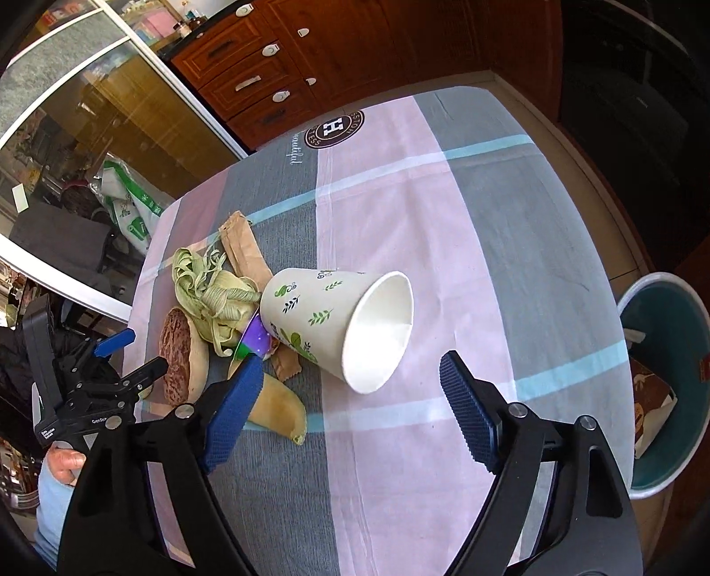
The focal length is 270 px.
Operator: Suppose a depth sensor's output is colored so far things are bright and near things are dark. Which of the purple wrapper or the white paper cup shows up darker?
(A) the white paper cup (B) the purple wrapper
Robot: A
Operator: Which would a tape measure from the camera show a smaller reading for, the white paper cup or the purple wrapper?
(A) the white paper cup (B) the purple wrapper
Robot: A
